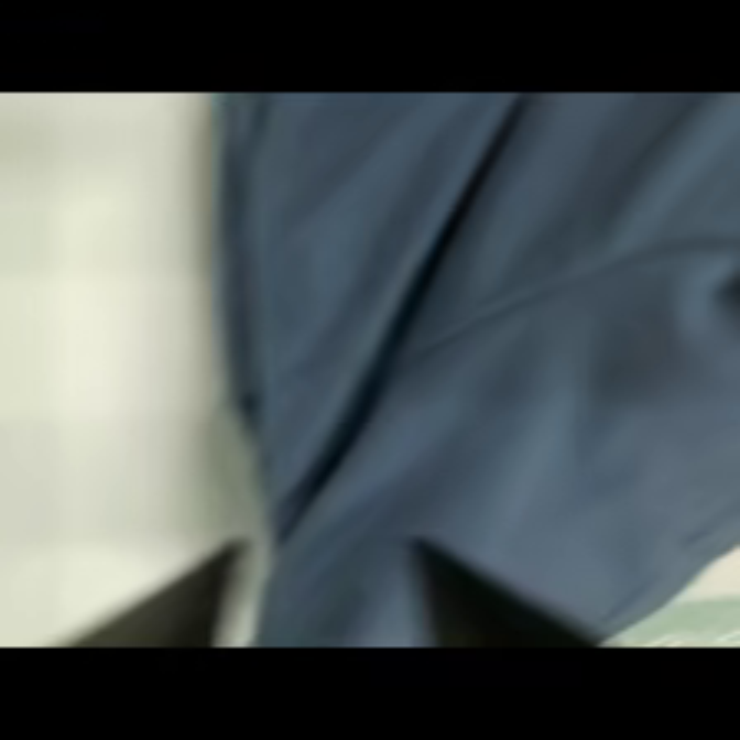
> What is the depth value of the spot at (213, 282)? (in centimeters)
24.5 cm
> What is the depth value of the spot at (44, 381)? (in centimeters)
24.3 cm
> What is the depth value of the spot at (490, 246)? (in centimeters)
24.4 cm
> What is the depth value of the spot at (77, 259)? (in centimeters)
23.5 cm
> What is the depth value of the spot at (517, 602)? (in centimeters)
15.2 cm
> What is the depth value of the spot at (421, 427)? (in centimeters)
24.8 cm
